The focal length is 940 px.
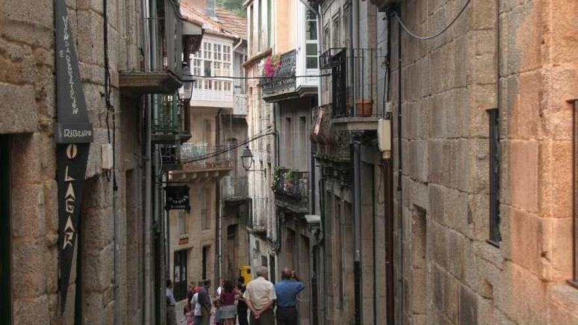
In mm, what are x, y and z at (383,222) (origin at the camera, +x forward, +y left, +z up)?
(14203, -1440, -917)

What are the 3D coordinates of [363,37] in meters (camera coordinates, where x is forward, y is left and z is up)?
(15.12, -1.20, 2.03)

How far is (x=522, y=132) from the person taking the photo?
5863 mm

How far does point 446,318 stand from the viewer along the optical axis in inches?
338

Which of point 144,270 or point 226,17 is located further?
point 226,17

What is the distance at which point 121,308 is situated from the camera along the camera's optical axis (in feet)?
34.6

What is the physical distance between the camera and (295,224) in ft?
88.0

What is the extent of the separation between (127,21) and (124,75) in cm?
122

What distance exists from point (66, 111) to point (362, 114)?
24.3 ft

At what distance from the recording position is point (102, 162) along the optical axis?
29.4 ft

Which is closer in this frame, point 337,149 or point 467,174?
point 467,174

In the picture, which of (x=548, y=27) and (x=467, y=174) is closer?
(x=548, y=27)

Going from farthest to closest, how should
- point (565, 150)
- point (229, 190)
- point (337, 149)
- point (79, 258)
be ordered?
point (229, 190), point (337, 149), point (79, 258), point (565, 150)

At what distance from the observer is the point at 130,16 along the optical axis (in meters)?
12.5

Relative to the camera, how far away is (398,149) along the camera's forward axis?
11.2 metres

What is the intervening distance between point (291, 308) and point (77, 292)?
25.9 feet

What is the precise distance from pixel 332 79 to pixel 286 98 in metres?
10.3

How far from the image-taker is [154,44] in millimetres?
14195

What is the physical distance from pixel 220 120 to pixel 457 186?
3351 centimetres

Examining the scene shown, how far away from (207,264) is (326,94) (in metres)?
19.2

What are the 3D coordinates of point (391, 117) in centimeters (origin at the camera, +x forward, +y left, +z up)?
(1175, -129, 56)

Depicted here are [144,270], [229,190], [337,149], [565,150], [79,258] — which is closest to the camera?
[565,150]

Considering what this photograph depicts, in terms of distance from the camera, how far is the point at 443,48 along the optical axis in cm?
838
